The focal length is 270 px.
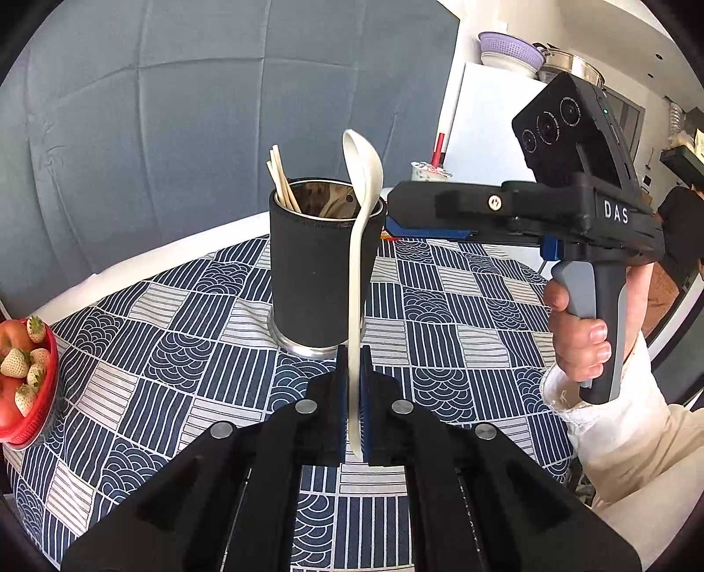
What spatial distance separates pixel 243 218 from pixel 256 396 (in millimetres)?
360

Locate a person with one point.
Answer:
(679, 229)

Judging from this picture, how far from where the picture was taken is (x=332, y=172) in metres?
0.565

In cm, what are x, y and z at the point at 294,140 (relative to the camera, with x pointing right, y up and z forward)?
(-10.6, 27.4, 45.0)

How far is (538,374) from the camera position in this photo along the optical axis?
0.301 m

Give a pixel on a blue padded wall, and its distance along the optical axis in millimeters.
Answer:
[175, 110], 271 millimeters

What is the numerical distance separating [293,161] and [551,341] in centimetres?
57.2

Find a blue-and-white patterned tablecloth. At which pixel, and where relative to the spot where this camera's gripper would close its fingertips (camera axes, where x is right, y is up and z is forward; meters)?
(175,352), offset (-0.199, -0.040, 0.124)

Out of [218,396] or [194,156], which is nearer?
[218,396]

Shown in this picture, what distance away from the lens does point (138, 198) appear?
0.309 metres

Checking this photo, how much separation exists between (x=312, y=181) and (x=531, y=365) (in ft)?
1.228

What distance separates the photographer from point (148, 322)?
270 mm

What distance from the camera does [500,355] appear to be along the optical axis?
0.323m

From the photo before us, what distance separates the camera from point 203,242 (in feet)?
1.367

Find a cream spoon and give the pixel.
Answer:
[357,263]

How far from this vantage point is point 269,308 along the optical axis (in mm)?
331

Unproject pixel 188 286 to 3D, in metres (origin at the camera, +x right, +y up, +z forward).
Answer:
(-0.231, 0.001, 0.336)

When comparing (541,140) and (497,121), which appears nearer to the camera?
(541,140)

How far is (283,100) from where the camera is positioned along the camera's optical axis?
38.1 cm

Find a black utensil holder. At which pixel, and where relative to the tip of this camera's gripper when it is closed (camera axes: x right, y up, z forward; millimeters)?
[315, 273], offset (-29, 46, 93)

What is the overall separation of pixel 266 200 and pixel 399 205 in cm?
45.8

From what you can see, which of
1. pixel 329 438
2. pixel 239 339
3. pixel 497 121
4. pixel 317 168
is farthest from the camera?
pixel 497 121
